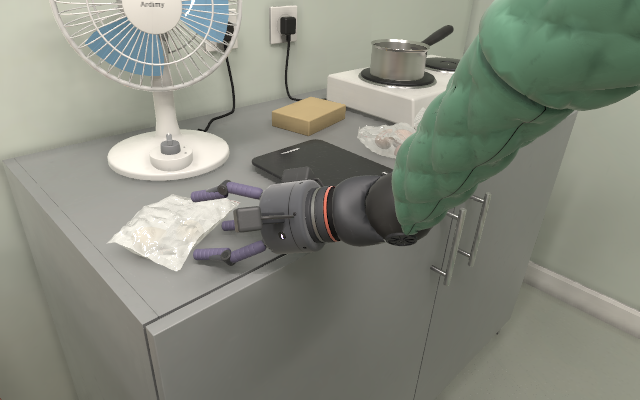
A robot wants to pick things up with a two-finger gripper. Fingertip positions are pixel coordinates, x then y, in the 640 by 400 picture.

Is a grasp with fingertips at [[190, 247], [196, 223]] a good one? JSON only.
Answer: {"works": true}

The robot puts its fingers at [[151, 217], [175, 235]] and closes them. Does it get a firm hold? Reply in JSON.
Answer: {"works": false, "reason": "finger_hits_object"}

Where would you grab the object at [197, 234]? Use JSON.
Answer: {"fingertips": [[173, 224], [205, 247]]}

